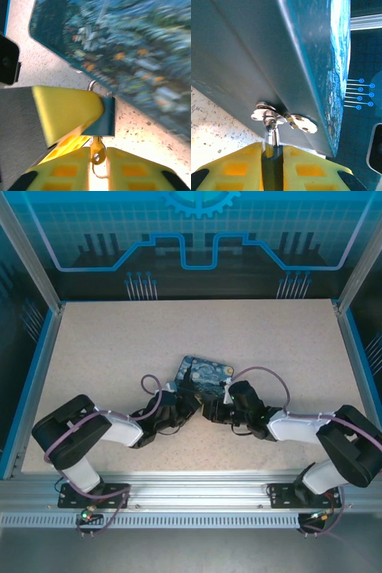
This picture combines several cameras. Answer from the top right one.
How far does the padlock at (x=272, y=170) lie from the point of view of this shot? approximately 72 millimetres
